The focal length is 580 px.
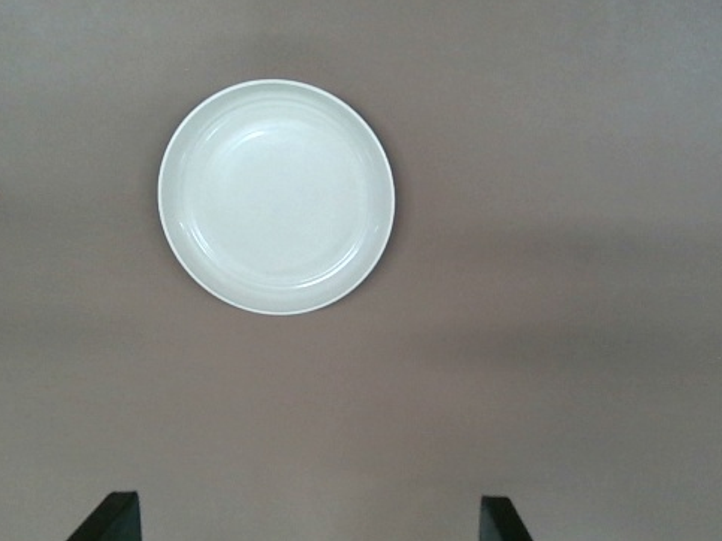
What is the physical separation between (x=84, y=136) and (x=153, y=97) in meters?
0.070

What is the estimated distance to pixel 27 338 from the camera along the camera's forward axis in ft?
1.784

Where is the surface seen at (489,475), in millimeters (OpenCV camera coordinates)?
(134, 215, 596)

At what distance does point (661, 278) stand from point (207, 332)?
0.431 m

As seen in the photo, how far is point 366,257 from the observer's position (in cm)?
51.1

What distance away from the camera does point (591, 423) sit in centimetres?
58.2

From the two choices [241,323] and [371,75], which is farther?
[241,323]

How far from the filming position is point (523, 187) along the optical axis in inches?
20.34

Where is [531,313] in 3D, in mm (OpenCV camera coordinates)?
(161, 41, 548)

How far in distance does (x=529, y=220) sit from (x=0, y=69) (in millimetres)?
468

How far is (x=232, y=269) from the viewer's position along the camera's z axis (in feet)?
1.711

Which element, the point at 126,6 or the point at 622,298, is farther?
the point at 622,298

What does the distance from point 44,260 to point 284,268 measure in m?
0.221

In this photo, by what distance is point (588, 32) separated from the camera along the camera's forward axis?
0.483 meters

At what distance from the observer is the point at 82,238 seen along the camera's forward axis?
1.703 feet

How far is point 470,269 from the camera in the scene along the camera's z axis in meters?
0.536

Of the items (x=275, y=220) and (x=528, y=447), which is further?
(x=528, y=447)

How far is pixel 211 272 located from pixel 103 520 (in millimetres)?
400

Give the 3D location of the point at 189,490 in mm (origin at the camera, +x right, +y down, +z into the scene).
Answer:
(-181, 232, 593)

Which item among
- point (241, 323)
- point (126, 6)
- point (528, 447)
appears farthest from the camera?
point (528, 447)

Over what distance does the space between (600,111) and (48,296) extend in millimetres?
522

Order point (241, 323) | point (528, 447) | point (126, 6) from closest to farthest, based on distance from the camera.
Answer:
point (126, 6) → point (241, 323) → point (528, 447)

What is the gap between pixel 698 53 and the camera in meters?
0.490
